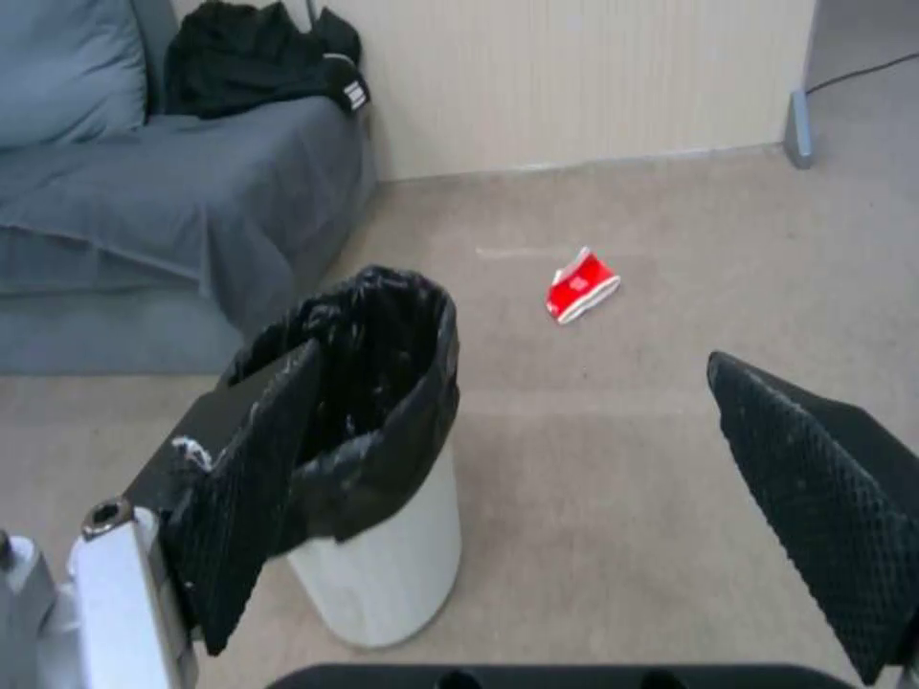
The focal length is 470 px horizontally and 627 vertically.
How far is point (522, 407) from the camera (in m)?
0.767
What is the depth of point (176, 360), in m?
0.976
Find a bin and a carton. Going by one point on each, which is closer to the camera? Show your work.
Bin: pixel (383, 557), depth ≈ 45.2 cm
Carton: pixel (581, 285), depth ≈ 92.4 cm
Compare the depths: 45.2 < 92.4
Closer: bin
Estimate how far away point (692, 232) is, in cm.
103.8
